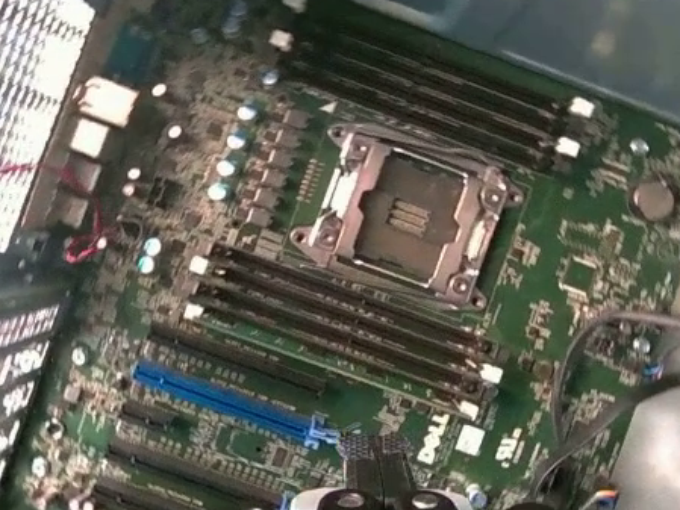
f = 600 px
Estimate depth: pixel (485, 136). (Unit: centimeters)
29.8cm
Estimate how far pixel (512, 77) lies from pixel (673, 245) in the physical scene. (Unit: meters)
0.120m
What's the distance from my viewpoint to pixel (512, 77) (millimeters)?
299mm
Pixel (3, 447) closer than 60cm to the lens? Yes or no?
Yes
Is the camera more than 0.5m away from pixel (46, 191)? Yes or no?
No
